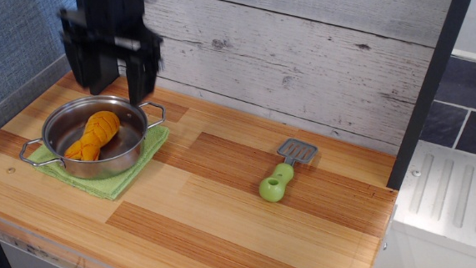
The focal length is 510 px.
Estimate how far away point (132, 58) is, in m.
0.412
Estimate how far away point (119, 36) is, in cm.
40.8
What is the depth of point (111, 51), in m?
0.430
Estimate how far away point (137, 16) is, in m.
0.430
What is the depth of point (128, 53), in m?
0.424
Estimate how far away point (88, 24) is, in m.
0.415
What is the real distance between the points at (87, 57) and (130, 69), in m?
0.062
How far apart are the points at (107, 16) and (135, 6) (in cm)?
3.3
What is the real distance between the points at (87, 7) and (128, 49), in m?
0.047
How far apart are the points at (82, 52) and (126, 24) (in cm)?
5.2
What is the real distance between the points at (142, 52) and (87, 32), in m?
0.068
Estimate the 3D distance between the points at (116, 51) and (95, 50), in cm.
2.3
